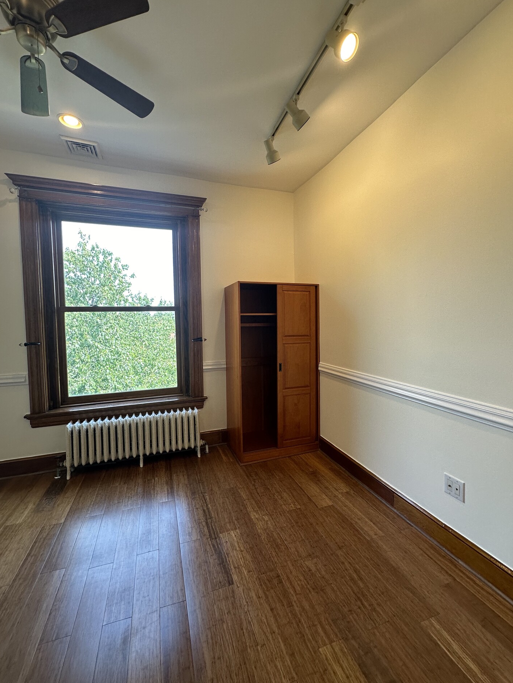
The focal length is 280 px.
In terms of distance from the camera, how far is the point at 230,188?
2.93 m

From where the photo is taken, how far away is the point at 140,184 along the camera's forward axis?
2649 millimetres

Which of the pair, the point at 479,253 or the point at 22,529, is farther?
the point at 22,529

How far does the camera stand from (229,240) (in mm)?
2963

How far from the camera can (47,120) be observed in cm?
193

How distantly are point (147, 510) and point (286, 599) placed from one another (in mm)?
1138

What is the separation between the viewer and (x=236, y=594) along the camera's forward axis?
4.59 feet

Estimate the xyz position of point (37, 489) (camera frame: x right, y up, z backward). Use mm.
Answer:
(-1770, -1190, -2300)

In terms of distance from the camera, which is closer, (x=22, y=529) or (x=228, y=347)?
(x=22, y=529)

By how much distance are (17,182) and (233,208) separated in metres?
1.88

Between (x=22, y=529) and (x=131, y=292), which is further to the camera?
(x=131, y=292)

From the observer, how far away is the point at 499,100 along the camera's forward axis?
1270 mm

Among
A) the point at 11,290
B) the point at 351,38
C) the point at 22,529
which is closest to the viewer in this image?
the point at 351,38

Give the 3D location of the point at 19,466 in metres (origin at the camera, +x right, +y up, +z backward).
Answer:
(-2.07, -1.09, -2.48)

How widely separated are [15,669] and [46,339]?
2.16 metres

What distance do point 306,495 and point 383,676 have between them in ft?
3.57

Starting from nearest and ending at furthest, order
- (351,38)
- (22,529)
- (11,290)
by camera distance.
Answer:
(351,38) → (22,529) → (11,290)

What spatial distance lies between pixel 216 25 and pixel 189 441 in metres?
2.95

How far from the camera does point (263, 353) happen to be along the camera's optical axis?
3.11 m

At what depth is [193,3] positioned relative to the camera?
122 cm

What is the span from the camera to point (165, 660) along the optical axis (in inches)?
44.7

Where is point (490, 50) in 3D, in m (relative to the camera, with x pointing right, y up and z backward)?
(1.11, 1.39, -1.28)

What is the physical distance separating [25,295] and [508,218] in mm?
3364
